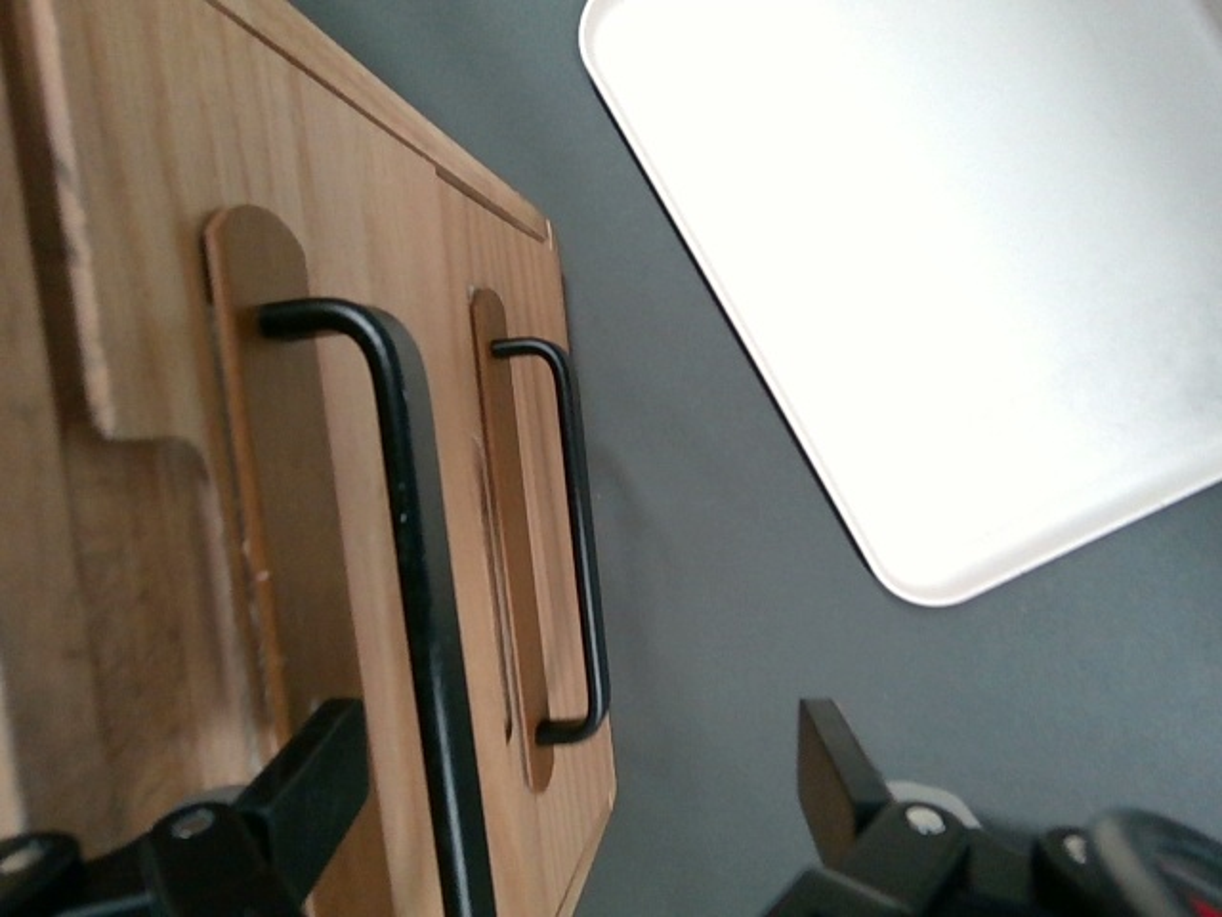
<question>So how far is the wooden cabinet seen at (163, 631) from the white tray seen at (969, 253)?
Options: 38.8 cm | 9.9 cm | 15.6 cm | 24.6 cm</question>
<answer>38.8 cm</answer>
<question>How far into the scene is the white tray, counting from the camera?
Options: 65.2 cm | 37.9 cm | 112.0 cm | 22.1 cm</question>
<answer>37.9 cm</answer>
